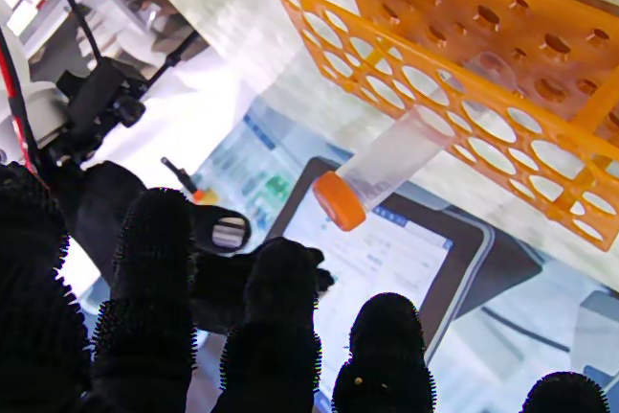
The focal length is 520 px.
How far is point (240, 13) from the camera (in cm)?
63.0
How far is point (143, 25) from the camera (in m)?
2.030
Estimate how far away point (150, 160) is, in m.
1.392
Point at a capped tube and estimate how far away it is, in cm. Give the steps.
Location: (371, 175)
Edges: (325, 213), (428, 122)
Span in pixels = sqrt((428 - 325)**2 + (213 - 122)**2) = 137 px
Real span ~ 7.7 cm
Distance = focal length * real span / span in pixels = 520 * 7.7 / 137 = 29.2 cm
